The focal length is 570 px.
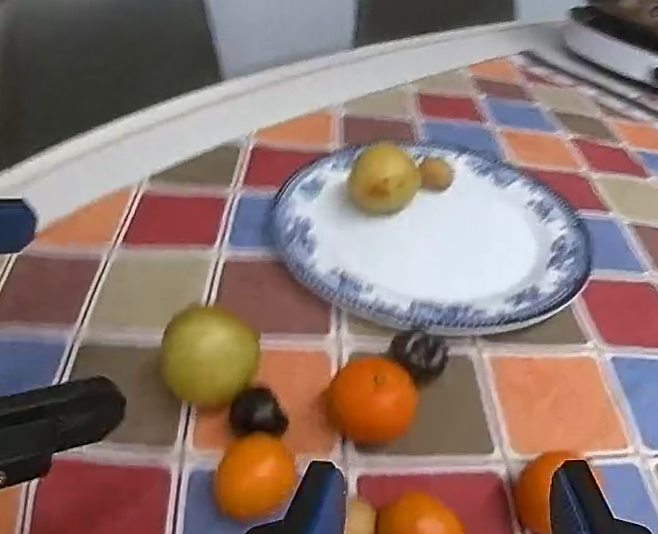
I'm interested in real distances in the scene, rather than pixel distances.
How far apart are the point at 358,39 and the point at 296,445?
2.613 feet

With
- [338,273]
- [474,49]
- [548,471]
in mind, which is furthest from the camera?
[474,49]

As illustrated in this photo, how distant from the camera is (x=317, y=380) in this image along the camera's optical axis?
288 millimetres

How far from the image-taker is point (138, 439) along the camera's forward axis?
257 mm

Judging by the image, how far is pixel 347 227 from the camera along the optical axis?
1.259 ft

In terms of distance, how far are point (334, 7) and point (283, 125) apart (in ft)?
2.860

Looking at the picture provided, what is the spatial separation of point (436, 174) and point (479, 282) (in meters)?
0.108

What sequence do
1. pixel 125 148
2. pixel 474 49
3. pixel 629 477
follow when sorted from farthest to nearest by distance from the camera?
pixel 474 49 → pixel 125 148 → pixel 629 477

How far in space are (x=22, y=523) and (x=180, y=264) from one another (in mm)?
187

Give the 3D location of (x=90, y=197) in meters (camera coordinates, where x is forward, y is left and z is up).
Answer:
(0.416, 0.186, 0.056)

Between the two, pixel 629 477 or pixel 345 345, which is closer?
pixel 629 477

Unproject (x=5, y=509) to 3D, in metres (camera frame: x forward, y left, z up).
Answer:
(0.221, 0.158, -0.105)

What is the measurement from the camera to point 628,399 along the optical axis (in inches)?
10.94

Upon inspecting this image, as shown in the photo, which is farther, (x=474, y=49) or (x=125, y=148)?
(x=474, y=49)

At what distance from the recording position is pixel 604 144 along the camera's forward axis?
0.536 m

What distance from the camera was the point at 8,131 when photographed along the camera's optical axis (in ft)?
2.471

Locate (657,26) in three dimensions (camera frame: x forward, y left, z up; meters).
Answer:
(0.644, -0.428, 0.346)

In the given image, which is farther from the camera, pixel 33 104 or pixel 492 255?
pixel 33 104

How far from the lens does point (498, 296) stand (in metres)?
0.332

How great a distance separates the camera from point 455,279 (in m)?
0.348

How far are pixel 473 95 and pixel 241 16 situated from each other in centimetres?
69.0

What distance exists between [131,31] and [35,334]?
0.672m

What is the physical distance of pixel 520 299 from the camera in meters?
0.325
